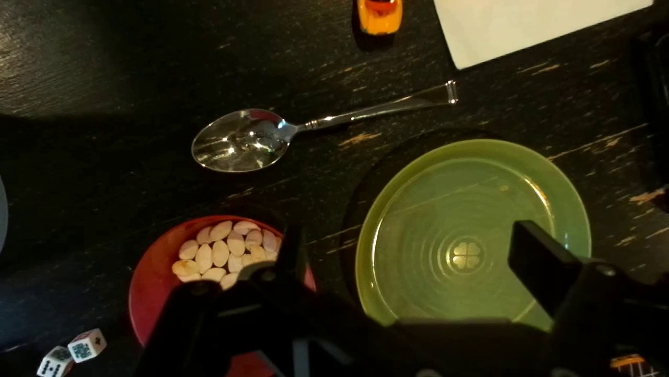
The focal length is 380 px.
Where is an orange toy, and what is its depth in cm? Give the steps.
Location: (379, 18)
Edge pixels: (358, 18), (402, 18)
Apparent size = 402 − 358 = 44 px
Real size ≈ 2.9 cm
Depth = focal length × real size ÷ apparent size = 380 × 2.9 ÷ 44 = 25.0 cm
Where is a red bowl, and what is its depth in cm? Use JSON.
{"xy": [151, 293], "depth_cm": 26.2}
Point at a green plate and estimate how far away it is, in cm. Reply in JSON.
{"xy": [369, 252], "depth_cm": 29.7}
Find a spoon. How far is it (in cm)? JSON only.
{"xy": [241, 141], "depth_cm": 25.8}
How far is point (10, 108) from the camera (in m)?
0.262
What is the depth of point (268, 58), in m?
0.270
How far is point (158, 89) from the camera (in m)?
0.267
